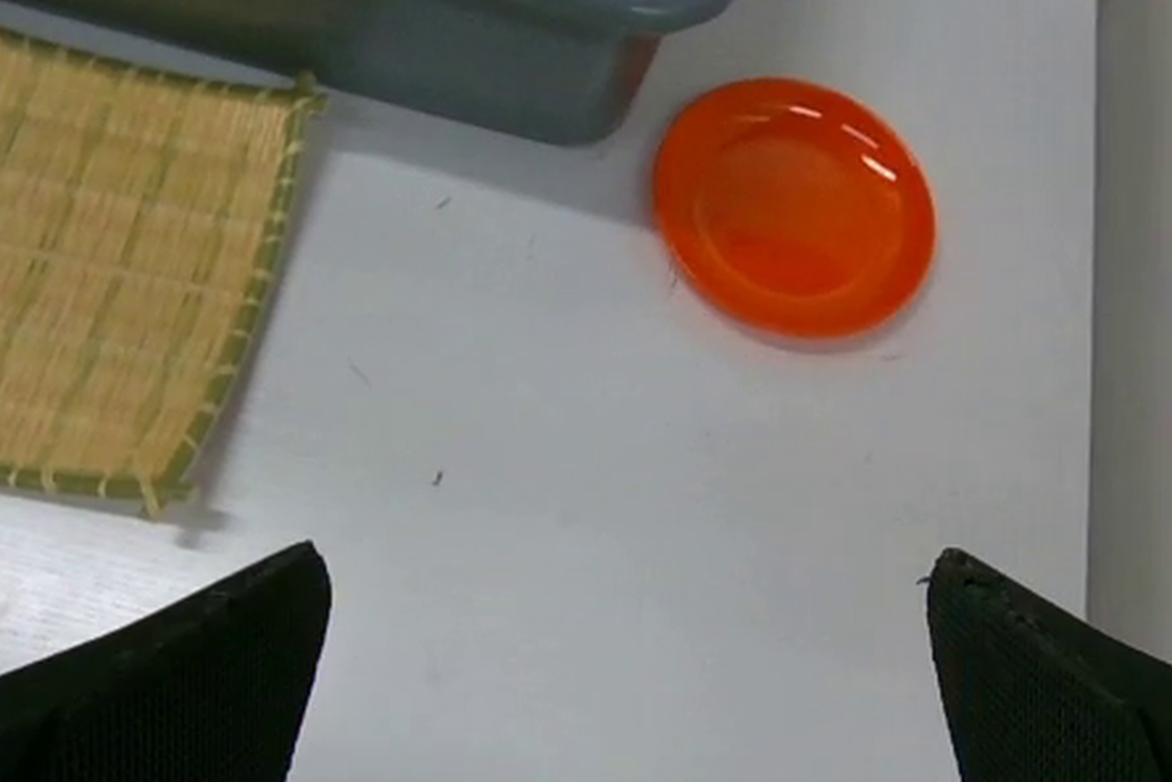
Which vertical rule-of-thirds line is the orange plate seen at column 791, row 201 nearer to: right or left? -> Right.
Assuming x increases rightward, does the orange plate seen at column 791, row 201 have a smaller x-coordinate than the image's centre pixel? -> No.
